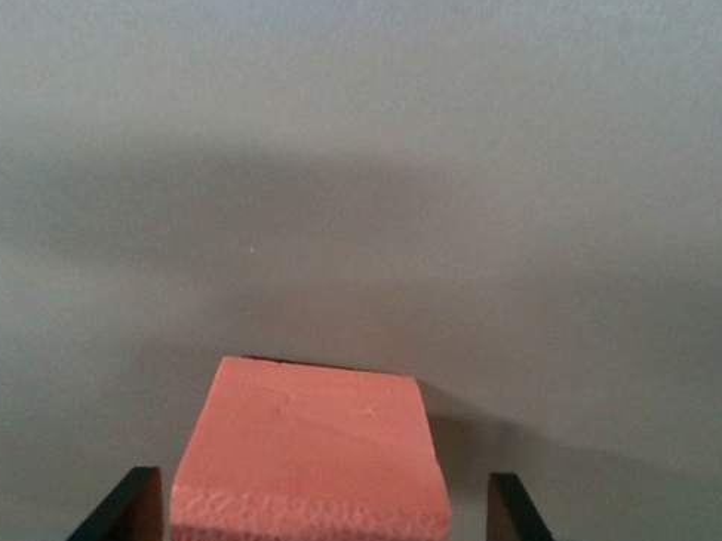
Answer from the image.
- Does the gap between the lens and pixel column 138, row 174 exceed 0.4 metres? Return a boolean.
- False
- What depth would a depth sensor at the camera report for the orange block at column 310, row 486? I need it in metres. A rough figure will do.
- About 0.12 metres.
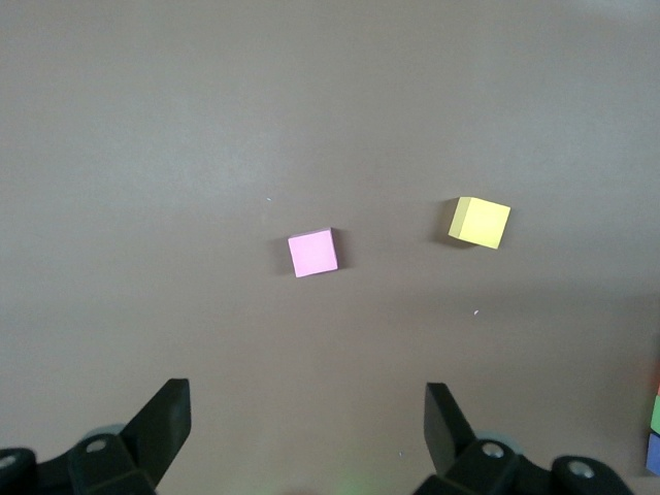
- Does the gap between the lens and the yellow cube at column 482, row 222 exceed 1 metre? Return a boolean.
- False
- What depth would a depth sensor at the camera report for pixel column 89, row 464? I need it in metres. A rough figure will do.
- About 0.10 metres.
